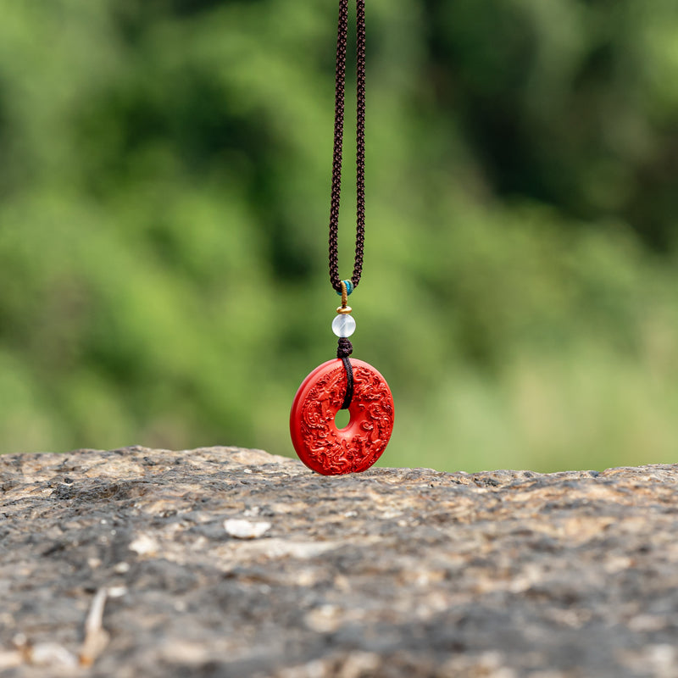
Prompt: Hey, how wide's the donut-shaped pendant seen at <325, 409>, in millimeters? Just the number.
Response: 42

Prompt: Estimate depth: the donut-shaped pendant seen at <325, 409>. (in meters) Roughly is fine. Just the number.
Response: 0.47

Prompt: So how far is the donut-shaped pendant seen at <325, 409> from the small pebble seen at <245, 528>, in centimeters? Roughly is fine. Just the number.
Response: 8

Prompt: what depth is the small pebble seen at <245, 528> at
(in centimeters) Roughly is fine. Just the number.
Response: 40

